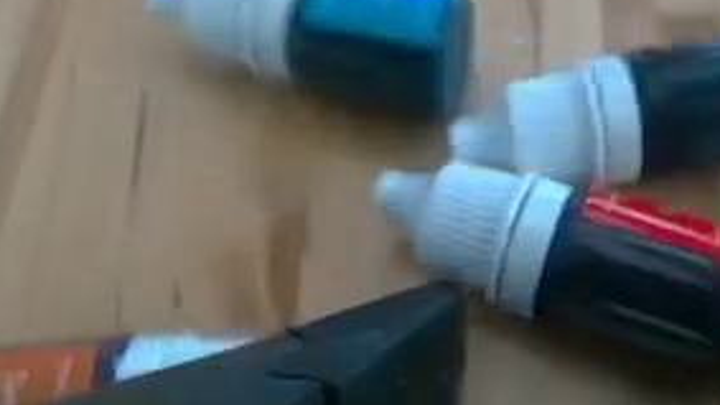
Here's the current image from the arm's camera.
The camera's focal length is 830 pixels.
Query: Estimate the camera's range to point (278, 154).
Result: 127 millimetres
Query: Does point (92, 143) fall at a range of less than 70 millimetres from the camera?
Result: no
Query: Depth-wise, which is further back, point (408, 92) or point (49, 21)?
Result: point (49, 21)
